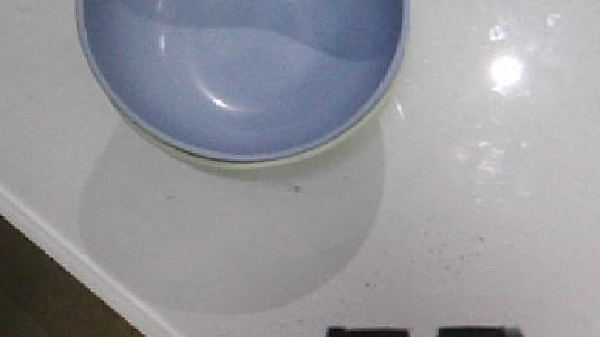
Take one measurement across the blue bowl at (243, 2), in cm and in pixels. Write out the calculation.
True span ≈ 13.5 cm
Opposite edges: (78, 6), (407, 6)
Span in pixels = 407 - 78 = 329 px
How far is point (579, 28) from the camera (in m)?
0.404
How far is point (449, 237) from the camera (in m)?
0.356
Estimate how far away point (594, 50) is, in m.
0.399
